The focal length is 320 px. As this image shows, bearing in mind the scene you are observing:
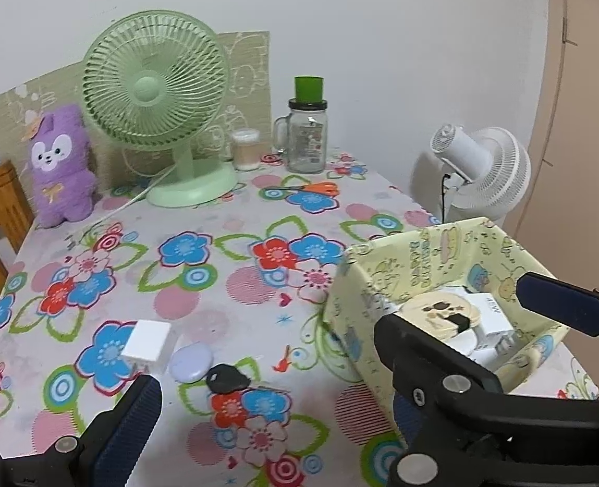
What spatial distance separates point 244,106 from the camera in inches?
24.64

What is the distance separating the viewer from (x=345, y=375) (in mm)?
265

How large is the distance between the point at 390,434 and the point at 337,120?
26.54 inches

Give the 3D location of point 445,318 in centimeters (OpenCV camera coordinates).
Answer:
(13.8, 6.6, 27.3)

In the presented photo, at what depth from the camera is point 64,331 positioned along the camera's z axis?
286 millimetres

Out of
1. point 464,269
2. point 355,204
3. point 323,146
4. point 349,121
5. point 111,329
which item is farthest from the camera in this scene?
point 349,121

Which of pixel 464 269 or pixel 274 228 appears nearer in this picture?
pixel 464 269

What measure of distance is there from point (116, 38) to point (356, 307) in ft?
1.410

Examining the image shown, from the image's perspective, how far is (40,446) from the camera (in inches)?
6.83

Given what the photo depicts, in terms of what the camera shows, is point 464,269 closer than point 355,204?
Yes

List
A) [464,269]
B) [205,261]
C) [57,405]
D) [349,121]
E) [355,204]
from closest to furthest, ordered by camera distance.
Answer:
[57,405] → [464,269] → [205,261] → [355,204] → [349,121]

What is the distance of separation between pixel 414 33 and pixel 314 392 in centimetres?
83.0

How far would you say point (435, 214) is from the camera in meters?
1.049

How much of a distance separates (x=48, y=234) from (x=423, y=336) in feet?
2.005

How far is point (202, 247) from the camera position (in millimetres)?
413

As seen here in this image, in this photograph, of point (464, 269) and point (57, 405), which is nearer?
point (57, 405)

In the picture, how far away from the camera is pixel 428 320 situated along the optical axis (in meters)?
0.276

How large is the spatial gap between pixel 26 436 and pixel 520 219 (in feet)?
5.061

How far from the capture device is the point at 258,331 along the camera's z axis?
304 millimetres

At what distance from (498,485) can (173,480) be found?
0.235 meters

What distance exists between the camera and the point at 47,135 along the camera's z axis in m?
0.422

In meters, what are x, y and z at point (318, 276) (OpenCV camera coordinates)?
(0.022, 0.038, 0.371)

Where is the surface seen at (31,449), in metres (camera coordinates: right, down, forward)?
(-0.246, 0.178, 0.168)
